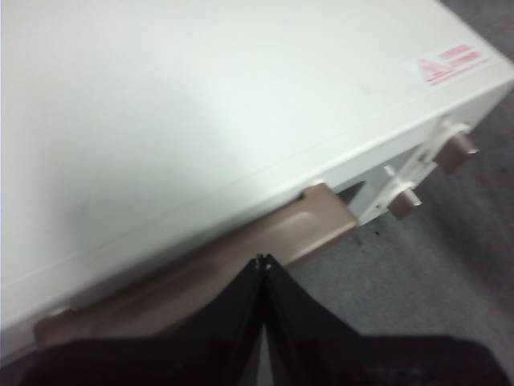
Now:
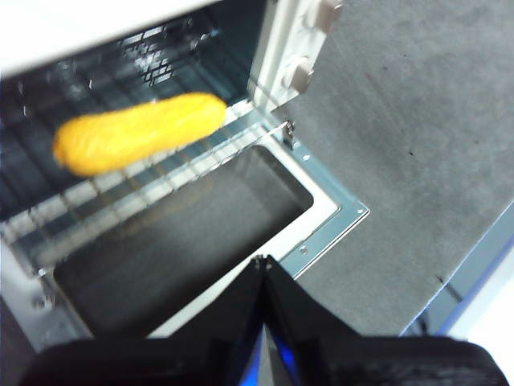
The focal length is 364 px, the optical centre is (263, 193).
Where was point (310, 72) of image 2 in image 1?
[416, 204]
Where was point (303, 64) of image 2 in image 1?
[409, 192]
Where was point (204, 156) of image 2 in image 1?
hidden
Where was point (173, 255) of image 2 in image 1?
out of view
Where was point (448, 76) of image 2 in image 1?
out of view
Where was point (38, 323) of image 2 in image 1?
out of view
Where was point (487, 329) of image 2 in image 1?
out of view
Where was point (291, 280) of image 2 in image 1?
on the gripper
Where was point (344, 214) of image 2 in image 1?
out of view
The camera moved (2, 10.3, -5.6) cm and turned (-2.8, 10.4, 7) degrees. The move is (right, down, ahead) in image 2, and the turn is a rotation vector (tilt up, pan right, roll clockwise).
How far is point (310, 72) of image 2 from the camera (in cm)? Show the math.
In image 1: (416, 204)
Lens distortion: small
Corrected for the turn = (416, 204) rotated by (2.8, -10.4, -7) degrees = (342, 172)
Disparity in y = 172 − 72 = 100 px
Pixels from centre = 172 − 193 = -21 px
Depth = (focal length × move down − pixels from centre × move ahead) ÷ disparity = (364 × 10.3 − (-21) × (-5.6)) ÷ 100 = (3749.2 − 117.6) ÷ 100 = 3631.6 ÷ 100 = 36.3 cm
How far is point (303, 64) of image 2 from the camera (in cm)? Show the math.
In image 1: (409, 192)
Lens distortion: small
Corrected for the turn = (409, 192) rotated by (2.8, -10.4, -7) degrees = (335, 162)
Disparity in y = 162 − 64 = 98 px
Pixels from centre = 162 − 193 = -31 px
Depth = (focal length × move down − pixels from centre × move ahead) ÷ disparity = (364 × 10.3 − (-31) × (-5.6)) ÷ 98 = (3749.2 − 173.6) ÷ 98 = 3575.6 ÷ 98 = 36.5 cm
